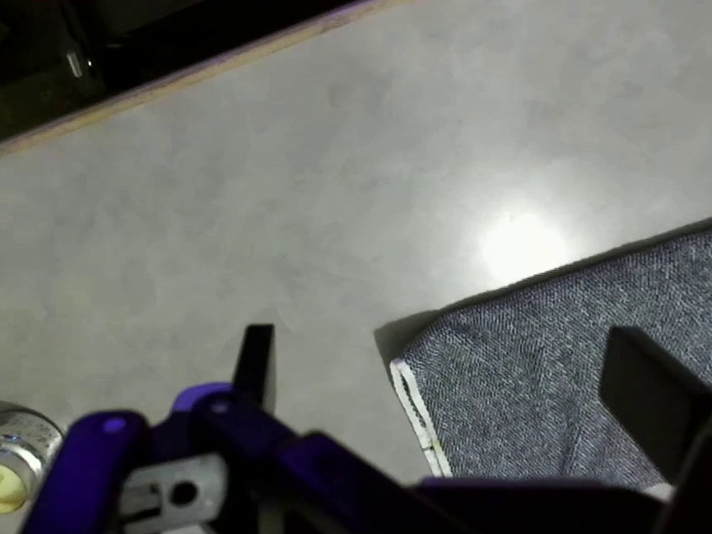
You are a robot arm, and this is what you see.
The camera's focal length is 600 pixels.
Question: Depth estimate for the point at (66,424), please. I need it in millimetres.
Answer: 563

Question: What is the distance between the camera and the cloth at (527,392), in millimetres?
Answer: 533

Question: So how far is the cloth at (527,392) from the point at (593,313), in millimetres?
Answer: 89

